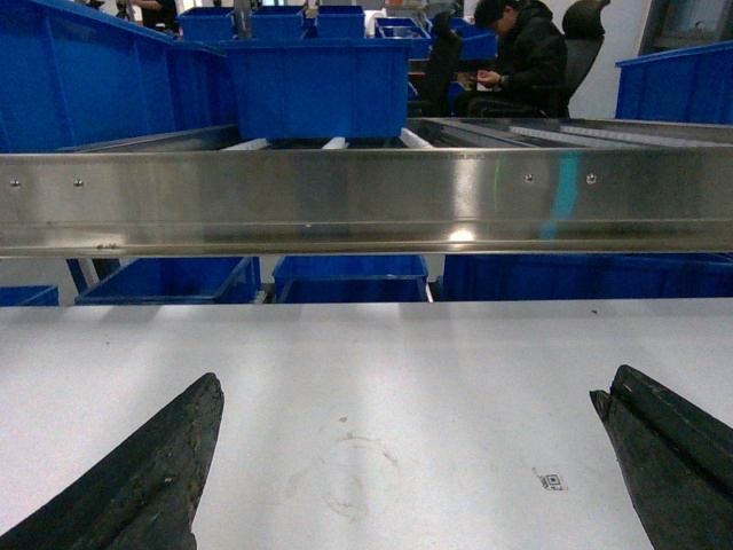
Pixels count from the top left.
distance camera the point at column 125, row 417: 0.385 metres
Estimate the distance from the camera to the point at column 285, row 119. 0.890 metres
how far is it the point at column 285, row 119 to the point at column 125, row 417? 0.663 metres
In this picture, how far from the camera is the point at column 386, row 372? 0.433 metres
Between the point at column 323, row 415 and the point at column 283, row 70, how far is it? 0.696 metres
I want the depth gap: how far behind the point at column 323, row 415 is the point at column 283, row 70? 0.464 metres
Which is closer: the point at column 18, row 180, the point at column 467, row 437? the point at column 467, row 437
